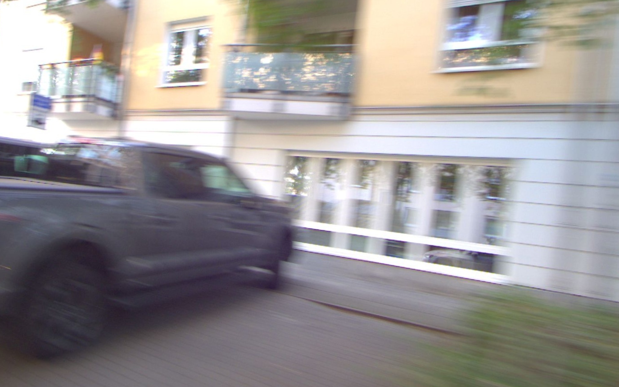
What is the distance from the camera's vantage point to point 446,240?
8.21m

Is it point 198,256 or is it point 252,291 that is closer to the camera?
point 198,256

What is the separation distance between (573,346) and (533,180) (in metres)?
3.90

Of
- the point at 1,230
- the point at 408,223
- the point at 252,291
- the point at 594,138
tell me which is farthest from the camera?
the point at 408,223

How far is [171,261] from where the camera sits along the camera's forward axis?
4607 mm

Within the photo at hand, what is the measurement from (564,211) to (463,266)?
174 cm

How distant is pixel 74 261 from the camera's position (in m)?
4.04

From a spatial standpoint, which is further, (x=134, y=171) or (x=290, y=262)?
(x=290, y=262)

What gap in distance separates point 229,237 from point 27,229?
2.64 metres

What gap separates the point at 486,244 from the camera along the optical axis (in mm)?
7930

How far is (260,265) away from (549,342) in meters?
3.54

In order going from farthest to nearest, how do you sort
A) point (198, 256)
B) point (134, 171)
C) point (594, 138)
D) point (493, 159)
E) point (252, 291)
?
point (493, 159) → point (594, 138) → point (252, 291) → point (198, 256) → point (134, 171)

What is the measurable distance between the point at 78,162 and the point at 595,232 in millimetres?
7306

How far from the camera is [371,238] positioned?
8.85 meters

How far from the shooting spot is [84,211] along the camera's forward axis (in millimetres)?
3660

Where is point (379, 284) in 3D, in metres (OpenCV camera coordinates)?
(1.27, 1.62, 8.27)

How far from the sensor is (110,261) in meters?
3.98

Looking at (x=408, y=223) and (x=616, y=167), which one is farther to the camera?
(x=408, y=223)

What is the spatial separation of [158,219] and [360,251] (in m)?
5.29

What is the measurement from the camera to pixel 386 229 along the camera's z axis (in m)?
8.77

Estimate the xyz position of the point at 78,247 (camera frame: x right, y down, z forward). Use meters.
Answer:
(-2.15, 0.48, 3.93)

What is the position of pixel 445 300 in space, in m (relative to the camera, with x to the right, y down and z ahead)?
(2.24, 1.72, 7.57)

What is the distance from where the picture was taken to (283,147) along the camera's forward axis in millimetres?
9593
